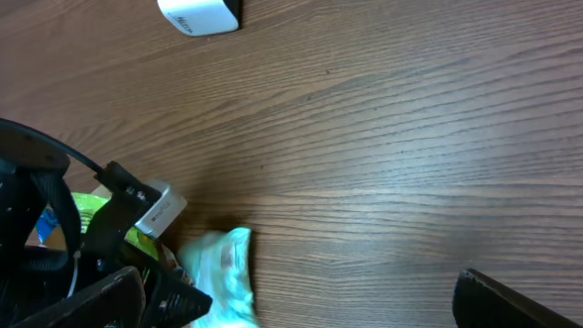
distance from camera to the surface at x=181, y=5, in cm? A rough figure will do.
~38 cm
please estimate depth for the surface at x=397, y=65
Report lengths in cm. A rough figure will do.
~33 cm
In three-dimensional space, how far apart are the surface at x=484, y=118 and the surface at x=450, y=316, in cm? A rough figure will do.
~19 cm
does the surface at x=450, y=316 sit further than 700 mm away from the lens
nope
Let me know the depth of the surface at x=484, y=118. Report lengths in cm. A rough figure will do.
~30 cm
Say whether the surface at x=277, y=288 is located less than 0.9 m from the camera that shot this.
yep
